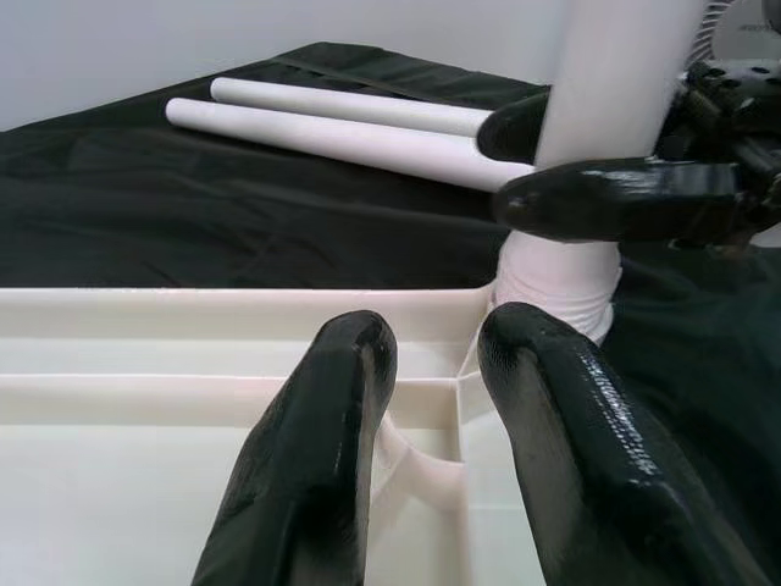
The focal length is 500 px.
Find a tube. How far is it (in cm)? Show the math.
Position in the image: (430, 155)
Edges: (345, 160), (352, 121)
Size in pixels = sqrt((352 - 345)**2 + (160 - 121)**2) = 40 px
Actual size ~ 3.1 cm
Depth = focal length * actual size / size in pixels = 500 * 3.1 / 40 = 38.8 cm
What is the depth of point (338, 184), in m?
0.395
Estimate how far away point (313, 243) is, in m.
0.327
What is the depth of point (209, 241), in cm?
33.3
